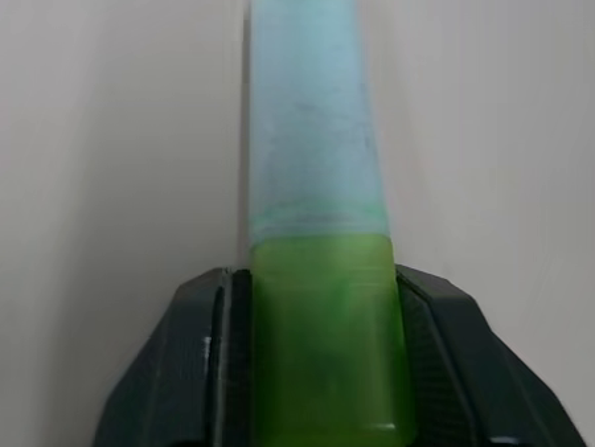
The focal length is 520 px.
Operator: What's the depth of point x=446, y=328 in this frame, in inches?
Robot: 2.8 inches
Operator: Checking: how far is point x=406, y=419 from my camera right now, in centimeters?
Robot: 7.6 centimeters
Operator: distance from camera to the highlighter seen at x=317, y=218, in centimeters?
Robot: 9.0 centimeters
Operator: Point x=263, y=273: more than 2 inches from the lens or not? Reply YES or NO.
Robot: YES
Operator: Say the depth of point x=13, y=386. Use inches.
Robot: 3.5 inches
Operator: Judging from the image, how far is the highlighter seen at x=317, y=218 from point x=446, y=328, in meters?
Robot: 0.029 meters
